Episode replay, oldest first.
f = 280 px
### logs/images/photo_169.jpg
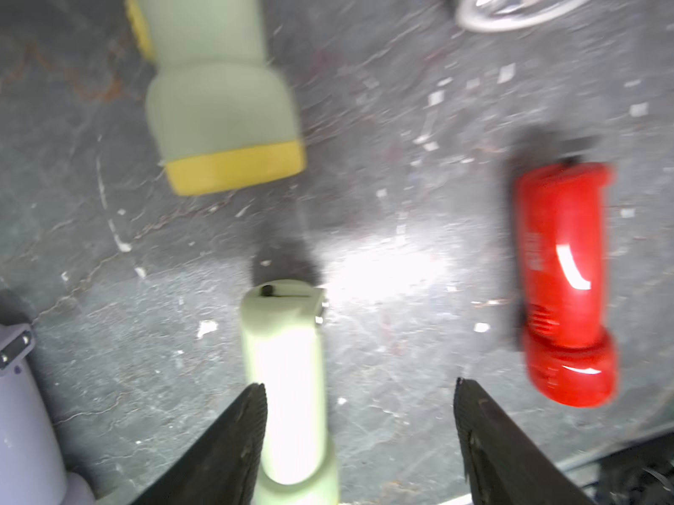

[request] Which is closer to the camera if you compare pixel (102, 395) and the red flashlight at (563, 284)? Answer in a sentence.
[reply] The red flashlight at (563, 284) is the nearer one.
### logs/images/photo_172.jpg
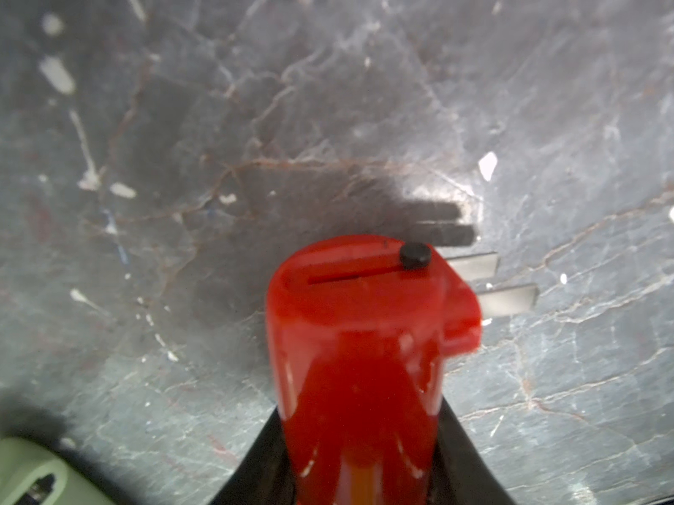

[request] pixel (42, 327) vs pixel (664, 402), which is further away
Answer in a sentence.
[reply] Pixel (664, 402) lies farther out.
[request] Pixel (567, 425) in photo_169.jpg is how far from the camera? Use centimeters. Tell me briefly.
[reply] Roughly 21.8 cm from the viewpoint.
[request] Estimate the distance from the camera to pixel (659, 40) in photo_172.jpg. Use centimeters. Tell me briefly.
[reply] 4.8 cm, roughly.
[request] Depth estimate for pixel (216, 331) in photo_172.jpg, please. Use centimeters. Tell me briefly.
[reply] 8.3 cm, roughly.
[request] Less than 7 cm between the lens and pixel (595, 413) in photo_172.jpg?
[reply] Nope
